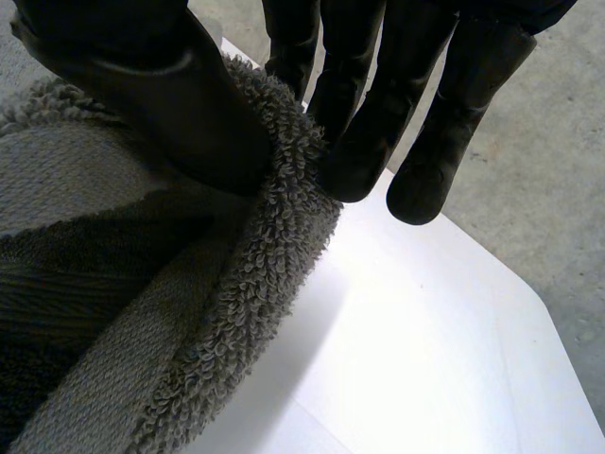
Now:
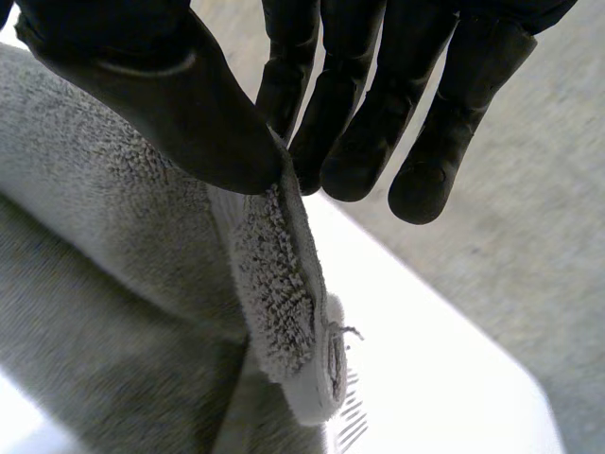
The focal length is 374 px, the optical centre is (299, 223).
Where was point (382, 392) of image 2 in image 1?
[375, 268]
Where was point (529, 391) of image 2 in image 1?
[530, 298]
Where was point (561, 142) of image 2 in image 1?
[573, 21]
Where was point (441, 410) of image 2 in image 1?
[441, 294]
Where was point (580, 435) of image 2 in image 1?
[578, 344]
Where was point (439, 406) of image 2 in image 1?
[438, 291]
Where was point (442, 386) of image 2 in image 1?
[441, 276]
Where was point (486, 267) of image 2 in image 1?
[485, 173]
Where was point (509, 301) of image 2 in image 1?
[509, 209]
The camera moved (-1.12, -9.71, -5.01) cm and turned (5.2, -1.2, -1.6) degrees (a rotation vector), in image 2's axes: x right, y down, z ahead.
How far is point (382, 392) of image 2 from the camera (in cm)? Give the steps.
Same point in image 1: (375, 268)
Lens distortion: small
With the camera's turn undone = (375, 268) rotated by (-5.2, 1.2, 1.6) degrees = (383, 305)
Disparity in y = 305 - 392 = -87 px
Pixels from centre = 305 - 223 = 82 px
Depth = (focal length × move down - pixels from centre × move ahead) / disparity = (374 × (-9.71) - 82 × (-5.01)) / (-87) = (-3631.54 - (-410.82)) / (-87) = -3220.72 / (-87) = 37.0 cm
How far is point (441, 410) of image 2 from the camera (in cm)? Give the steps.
Same point in image 1: (441, 294)
Lens distortion: small
With the camera's turn undone = (441, 294) rotated by (-5.2, 1.2, 1.6) degrees = (451, 335)
Disparity in y = 335 - 410 = -75 px
Pixels from centre = 335 - 223 = 112 px
Depth = (focal length × move down - pixels from centre × move ahead) / disparity = (374 × (-9.71) - 112 × (-5.01)) / (-75) = (-3631.54 - (-561.12)) / (-75) = -3070.42 / (-75) = 40.9 cm
